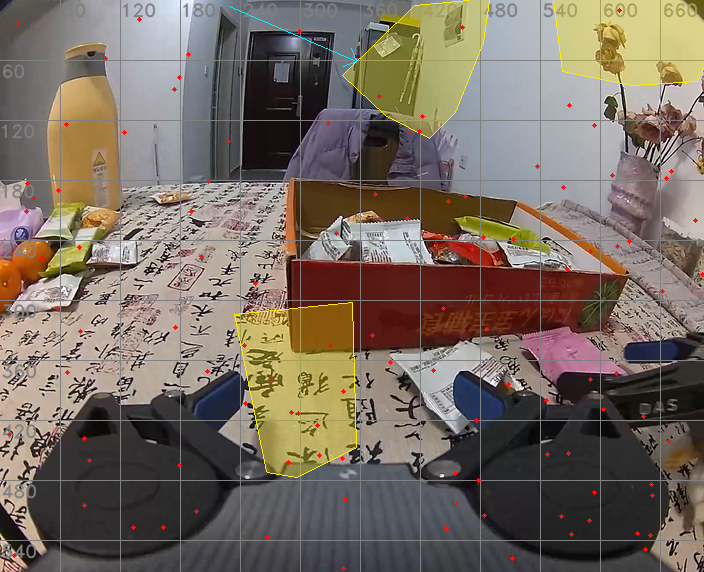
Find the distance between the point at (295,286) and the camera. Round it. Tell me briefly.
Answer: Looks like 19 centimetres.
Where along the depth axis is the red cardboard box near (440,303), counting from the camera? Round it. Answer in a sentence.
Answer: The depth is 21 centimetres.
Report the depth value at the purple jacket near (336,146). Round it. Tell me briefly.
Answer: About 110 centimetres from the camera.
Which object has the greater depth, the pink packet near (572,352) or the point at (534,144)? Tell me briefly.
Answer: The point at (534,144).
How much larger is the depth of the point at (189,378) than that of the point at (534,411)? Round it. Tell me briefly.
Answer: 11 centimetres more distance.
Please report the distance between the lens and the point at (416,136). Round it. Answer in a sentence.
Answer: The camera is 111 centimetres from the point at (416,136).
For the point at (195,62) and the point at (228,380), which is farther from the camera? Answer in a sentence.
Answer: That's the point at (195,62).
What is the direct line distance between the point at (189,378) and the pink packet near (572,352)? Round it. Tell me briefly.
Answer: About 28 centimetres.
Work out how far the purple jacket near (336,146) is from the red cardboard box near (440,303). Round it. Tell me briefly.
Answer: Just about 104 centimetres.
